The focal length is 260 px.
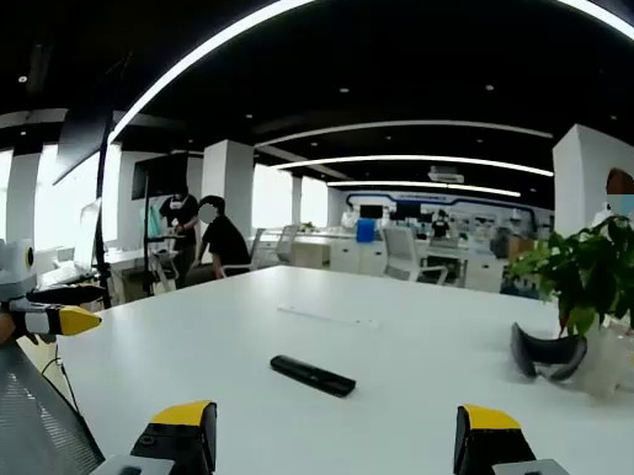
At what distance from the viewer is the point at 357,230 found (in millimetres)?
3706

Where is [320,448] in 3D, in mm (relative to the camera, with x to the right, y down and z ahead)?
(0, 229, 215)

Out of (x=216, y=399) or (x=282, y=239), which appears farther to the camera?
(x=282, y=239)

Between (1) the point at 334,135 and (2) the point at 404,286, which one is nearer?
(2) the point at 404,286

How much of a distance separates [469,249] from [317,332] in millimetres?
2990

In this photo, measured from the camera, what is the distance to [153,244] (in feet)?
6.725

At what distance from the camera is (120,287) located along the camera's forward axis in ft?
6.423

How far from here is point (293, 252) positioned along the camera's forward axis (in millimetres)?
3246

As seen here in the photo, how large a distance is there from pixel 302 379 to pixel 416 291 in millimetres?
698

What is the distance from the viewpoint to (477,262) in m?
2.318

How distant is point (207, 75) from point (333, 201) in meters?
3.597

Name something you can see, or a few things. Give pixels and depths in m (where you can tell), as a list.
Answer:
- remote control (313, 375): 0.352 m
- potted plant (593, 276)

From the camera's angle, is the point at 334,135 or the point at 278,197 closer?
the point at 334,135

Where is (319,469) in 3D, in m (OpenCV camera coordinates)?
(-0.002, 0.230, 0.183)

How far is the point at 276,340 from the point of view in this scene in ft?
1.639

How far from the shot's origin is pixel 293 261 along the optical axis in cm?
325.5

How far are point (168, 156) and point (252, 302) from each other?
5.406 ft

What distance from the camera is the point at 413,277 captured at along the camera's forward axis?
2060 mm
